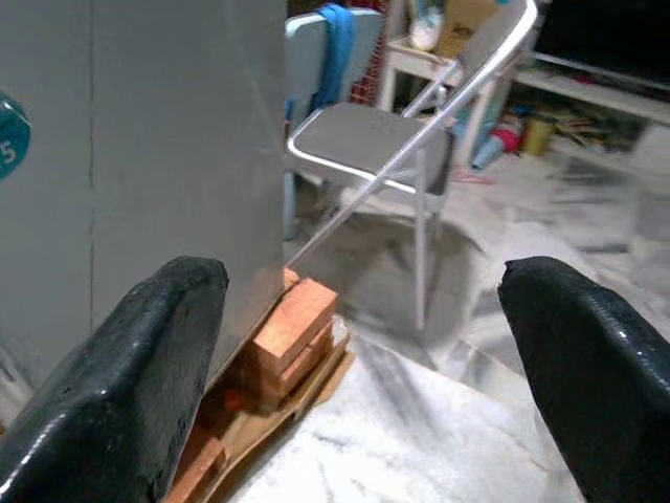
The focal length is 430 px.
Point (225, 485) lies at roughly 29 inches from the camera.
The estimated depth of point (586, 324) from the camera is 3 inches.
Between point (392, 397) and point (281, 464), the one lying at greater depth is point (392, 397).
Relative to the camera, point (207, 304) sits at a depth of 3 inches.
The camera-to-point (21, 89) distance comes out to 11 inches.
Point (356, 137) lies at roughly 38 inches from the camera.
